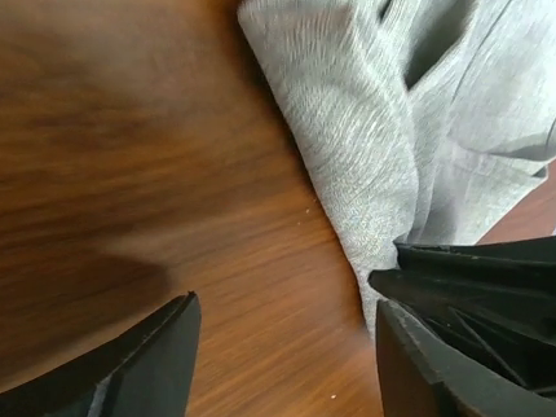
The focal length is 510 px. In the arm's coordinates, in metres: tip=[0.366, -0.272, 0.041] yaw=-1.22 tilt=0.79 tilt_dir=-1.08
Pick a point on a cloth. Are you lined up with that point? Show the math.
Cloth: at (429, 44)
Spot straight below the gripper: (226, 258)
Gap right in the image ≈ 0.080 m
Gap up in the image ≈ 0.052 m
Image right, in the arm's axes = (cos(yaw), sin(yaw)) = (cos(-1.22), sin(-1.22)) = (0.344, -0.939)
Image up, in the arm's axes = (-sin(yaw), cos(yaw)) = (0.939, 0.344)
Move = gap right * image right + gap up * image up = 0.080 * (0.344, -0.939) + 0.052 * (0.939, 0.344) = (0.076, -0.057) m
Target = tip + move = (0.366, -0.272) + (0.076, -0.057) = (0.442, -0.329) m
Distance to move = sqrt(0.076^2 + (-0.057)^2) = 0.095 m
Lined up (within 0.02 m)? 0.095 >= 0.02, so no
